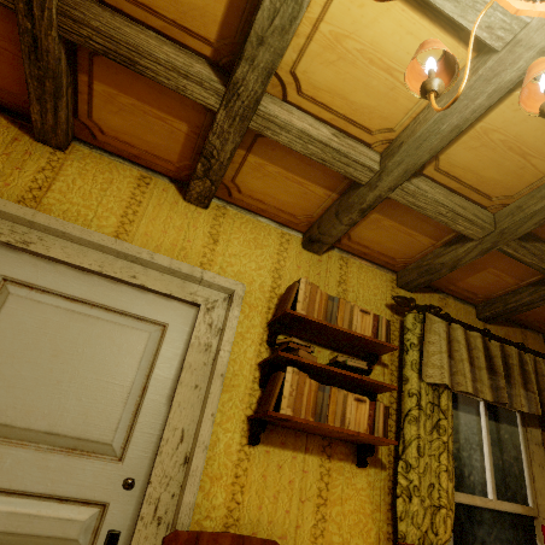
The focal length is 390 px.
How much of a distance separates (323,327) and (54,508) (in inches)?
58.8

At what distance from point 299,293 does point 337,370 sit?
0.49 metres

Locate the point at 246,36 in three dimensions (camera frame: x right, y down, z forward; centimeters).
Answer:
(-10, -92, 152)

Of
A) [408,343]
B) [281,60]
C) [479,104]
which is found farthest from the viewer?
[408,343]

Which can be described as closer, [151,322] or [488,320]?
[151,322]

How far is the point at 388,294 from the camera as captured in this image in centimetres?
286

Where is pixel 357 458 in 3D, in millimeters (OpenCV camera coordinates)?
(502, 1094, 2229)

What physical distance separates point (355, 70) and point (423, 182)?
74 centimetres

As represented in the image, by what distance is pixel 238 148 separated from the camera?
2187mm

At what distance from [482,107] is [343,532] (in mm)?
2195

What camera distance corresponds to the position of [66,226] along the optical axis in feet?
6.81

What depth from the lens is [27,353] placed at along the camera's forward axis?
1.87 meters

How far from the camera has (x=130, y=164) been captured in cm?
243

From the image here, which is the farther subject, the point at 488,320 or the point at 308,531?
the point at 488,320

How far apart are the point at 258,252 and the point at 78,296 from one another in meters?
1.06

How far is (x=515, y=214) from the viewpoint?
210cm

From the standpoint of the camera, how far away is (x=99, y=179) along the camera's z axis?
2.31 meters

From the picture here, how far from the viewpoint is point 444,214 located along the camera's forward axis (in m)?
2.17

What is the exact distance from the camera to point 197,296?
226 centimetres

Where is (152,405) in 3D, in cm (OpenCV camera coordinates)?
(-60, 67, 198)

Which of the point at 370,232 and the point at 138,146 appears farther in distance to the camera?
the point at 370,232

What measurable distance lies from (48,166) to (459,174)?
226 centimetres

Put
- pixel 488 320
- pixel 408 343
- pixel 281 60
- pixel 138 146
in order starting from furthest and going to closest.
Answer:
pixel 488 320, pixel 408 343, pixel 138 146, pixel 281 60
